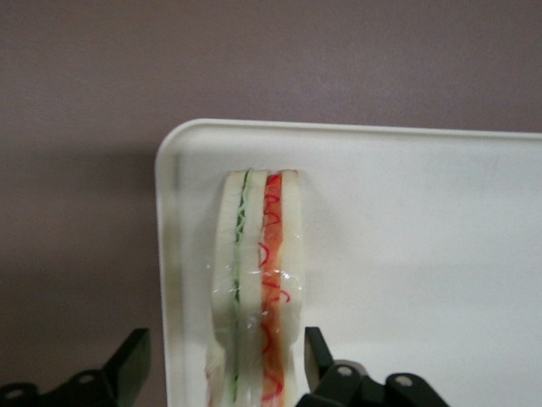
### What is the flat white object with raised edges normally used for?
Holding or carrying items

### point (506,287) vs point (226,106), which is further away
point (506,287)

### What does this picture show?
A sandwich in clear plastic wrap lies on a white tray on a brownish surface, with the black fingers of a gripper at the bottom.

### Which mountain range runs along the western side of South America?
The Andes

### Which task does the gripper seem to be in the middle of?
Picking up or placing a sandwich

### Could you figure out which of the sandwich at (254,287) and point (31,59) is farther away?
point (31,59)

